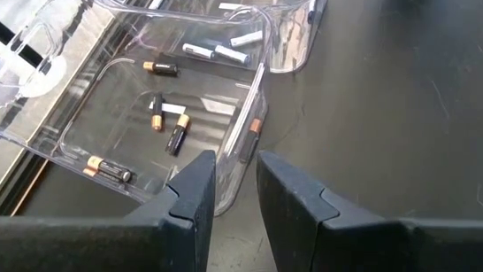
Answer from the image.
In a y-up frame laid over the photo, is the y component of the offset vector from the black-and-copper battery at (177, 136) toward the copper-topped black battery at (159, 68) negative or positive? positive
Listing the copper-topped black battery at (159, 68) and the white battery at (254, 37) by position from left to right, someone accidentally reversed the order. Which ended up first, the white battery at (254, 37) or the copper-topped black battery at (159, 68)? the white battery
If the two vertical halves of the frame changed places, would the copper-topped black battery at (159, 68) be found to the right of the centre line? yes
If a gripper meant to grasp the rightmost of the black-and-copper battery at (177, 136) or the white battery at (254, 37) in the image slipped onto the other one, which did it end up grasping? the black-and-copper battery
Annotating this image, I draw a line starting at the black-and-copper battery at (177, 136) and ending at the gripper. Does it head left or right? right
